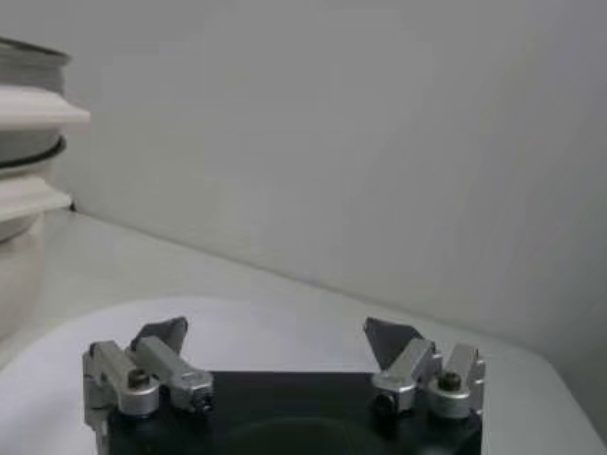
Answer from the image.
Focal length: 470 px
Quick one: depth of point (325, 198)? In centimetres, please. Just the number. 57.3
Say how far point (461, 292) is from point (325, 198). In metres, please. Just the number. 0.195
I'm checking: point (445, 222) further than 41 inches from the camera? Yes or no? No
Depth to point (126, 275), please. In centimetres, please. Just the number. 50.2
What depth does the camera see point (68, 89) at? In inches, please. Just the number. 23.5
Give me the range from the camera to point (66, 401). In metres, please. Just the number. 0.294
